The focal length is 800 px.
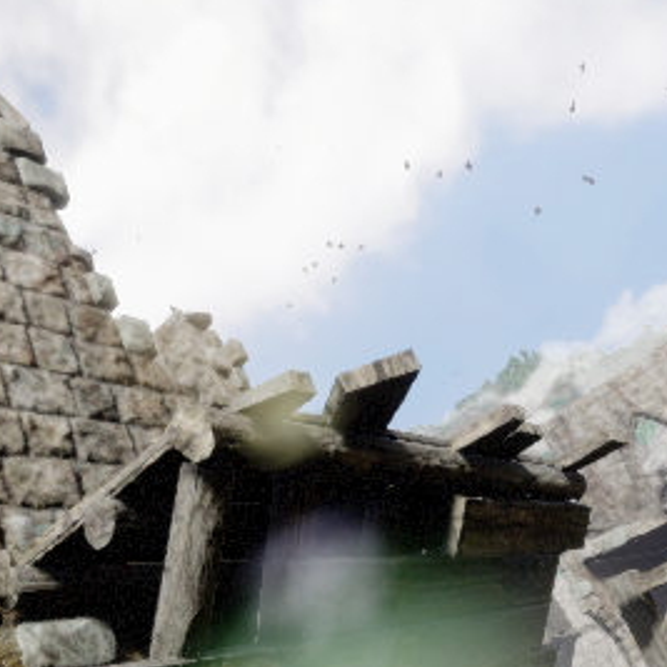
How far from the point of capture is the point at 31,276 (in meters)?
6.85

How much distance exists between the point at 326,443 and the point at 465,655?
9.58 ft

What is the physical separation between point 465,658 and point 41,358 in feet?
13.9

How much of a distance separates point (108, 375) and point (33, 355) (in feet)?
2.30

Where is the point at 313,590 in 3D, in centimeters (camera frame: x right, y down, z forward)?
(-12, 156, 460)

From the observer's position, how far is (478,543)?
601cm

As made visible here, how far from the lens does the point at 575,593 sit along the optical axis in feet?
65.6

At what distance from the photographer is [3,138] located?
303 inches

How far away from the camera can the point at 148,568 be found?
552 cm

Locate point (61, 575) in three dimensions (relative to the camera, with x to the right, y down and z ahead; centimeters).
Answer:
(-178, 159, 493)

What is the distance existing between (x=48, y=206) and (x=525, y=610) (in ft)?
19.1

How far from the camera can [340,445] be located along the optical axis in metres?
4.74

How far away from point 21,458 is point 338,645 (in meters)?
2.59

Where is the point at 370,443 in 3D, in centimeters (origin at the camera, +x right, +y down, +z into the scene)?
(23, 73, 503)

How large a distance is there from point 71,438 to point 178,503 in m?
2.25

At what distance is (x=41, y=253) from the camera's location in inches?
281

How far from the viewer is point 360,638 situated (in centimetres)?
510

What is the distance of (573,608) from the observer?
66.9m
